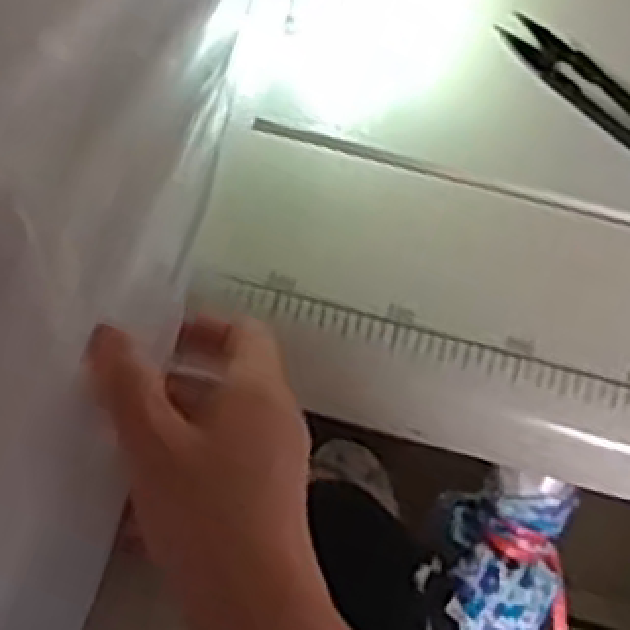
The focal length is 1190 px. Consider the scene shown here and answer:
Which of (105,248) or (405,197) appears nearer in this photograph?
(105,248)

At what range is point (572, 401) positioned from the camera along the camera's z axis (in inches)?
19.81

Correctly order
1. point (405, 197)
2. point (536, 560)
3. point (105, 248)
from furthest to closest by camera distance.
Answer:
point (536, 560) → point (405, 197) → point (105, 248)

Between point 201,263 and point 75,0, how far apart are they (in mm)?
131

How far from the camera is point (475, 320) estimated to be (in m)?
0.507

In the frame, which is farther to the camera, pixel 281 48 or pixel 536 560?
pixel 536 560

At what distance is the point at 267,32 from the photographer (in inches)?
21.95

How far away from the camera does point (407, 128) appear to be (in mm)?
557

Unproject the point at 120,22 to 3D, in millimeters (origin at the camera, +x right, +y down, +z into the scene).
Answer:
(-85, -129, 517)

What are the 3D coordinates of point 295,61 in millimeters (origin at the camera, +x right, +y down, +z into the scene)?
(-9, -118, 557)

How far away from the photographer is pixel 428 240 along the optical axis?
1.695ft

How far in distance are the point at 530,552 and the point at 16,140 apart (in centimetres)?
40.3

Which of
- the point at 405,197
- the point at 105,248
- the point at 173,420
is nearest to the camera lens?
the point at 173,420

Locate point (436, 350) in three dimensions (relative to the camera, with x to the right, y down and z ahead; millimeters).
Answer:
(50, 15, 505)

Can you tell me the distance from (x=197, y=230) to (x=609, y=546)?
32.93 inches

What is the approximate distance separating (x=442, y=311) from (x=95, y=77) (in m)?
0.177

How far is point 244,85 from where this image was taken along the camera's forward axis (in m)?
0.539

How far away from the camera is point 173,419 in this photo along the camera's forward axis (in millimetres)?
423

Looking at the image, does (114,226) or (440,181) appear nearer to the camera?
(114,226)

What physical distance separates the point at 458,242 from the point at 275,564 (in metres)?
0.176

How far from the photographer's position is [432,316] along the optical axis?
0.507 m

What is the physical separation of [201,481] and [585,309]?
19.6 cm

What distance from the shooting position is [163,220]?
1.574 feet
